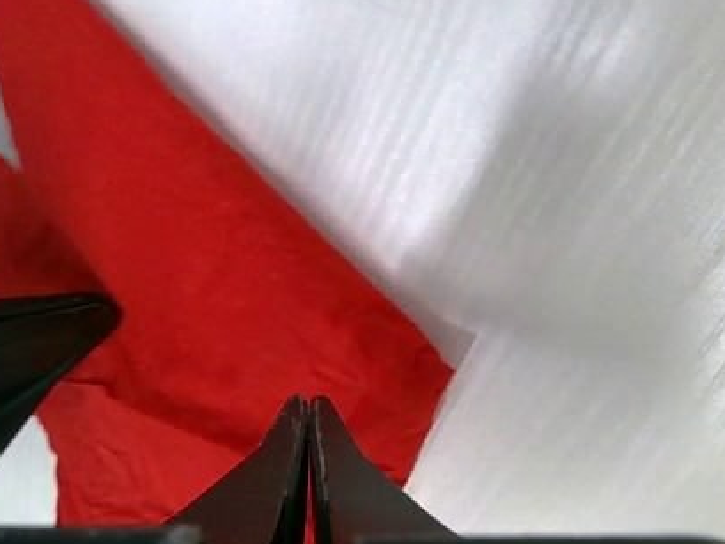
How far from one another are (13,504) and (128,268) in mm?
144

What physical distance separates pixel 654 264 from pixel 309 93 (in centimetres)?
8.8

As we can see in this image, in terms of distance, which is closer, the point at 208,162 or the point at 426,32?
the point at 426,32

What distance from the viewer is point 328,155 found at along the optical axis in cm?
17.3

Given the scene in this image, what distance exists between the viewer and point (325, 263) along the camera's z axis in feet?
0.587

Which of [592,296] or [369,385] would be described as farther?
[369,385]

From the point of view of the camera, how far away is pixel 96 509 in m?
0.243

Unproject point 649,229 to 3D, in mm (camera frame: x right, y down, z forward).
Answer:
(61, -9, 152)

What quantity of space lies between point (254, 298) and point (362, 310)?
0.030 meters

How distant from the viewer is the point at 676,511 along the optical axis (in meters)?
0.169

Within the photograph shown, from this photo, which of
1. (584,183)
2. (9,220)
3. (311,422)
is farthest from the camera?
(9,220)

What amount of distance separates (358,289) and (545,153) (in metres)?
0.055

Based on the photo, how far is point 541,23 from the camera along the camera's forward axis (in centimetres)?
14.7

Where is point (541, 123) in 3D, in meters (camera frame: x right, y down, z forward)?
(0.038, -0.031, 0.153)

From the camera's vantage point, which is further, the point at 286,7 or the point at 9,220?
the point at 9,220

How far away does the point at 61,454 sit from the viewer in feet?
0.803

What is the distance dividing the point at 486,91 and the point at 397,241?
0.134ft

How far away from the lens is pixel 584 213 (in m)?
0.156

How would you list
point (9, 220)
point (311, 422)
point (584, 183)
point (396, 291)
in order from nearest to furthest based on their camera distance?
point (311, 422) < point (584, 183) < point (396, 291) < point (9, 220)

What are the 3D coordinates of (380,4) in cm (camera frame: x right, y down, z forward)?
(0.4, -5.9, 15.8)

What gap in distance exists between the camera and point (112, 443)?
0.232 meters

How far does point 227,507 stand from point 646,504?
0.126 meters

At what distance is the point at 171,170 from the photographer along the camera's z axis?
18.4 cm
